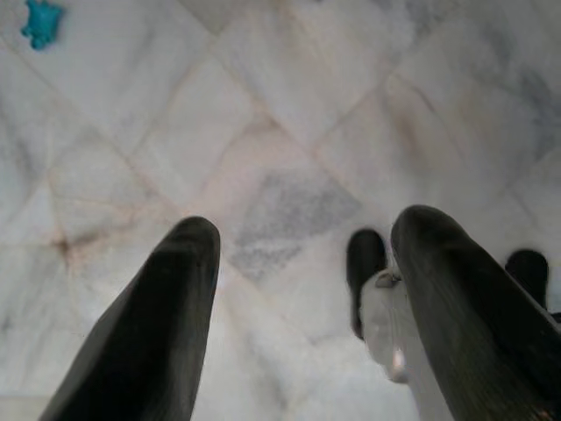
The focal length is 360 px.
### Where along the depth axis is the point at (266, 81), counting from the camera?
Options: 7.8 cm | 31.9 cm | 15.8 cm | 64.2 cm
64.2 cm

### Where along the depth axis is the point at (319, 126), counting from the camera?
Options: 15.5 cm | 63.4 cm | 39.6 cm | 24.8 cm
63.4 cm

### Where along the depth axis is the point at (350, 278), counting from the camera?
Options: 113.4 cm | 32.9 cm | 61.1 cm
61.1 cm

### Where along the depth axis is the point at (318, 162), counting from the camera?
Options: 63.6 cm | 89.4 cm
63.6 cm

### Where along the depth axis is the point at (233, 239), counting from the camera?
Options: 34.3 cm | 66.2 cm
66.2 cm

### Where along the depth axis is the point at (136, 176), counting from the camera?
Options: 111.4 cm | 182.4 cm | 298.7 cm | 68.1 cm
68.1 cm

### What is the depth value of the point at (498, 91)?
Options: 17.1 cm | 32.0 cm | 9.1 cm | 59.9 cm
59.9 cm

